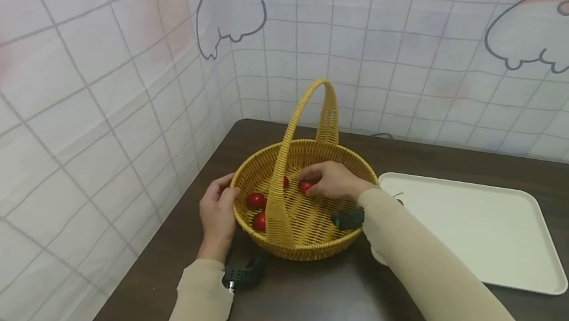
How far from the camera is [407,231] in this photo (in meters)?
0.405

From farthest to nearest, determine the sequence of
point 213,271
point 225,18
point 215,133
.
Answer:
point 215,133 → point 225,18 → point 213,271

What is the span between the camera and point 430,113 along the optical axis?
68.9 centimetres

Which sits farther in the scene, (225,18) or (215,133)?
(215,133)

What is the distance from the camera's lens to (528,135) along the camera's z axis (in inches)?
25.80

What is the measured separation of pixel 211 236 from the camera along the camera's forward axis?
0.512 m

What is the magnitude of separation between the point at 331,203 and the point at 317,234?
0.076 metres

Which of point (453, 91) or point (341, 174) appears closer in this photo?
point (341, 174)

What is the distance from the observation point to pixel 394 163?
0.822 meters

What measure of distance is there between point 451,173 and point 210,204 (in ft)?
1.873

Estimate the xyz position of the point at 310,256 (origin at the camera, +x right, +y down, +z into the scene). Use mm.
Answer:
(43, 168, 525)

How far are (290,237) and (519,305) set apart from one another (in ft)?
1.189

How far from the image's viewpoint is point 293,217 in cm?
60.6

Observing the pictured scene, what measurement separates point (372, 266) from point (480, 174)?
1.364 ft

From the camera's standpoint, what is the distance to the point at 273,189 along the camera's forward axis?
38.9 cm

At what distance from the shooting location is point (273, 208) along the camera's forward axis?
407 millimetres

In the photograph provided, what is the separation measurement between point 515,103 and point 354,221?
17.58 inches

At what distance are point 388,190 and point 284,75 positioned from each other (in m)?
0.360

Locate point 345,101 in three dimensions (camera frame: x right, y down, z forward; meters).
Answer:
(0.142, -0.152, 0.738)

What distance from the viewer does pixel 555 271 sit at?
1.565ft

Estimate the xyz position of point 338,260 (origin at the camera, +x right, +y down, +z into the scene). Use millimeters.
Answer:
(92, 185, 550)

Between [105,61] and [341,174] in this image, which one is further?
[341,174]

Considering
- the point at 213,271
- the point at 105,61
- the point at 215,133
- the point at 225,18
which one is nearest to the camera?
the point at 105,61
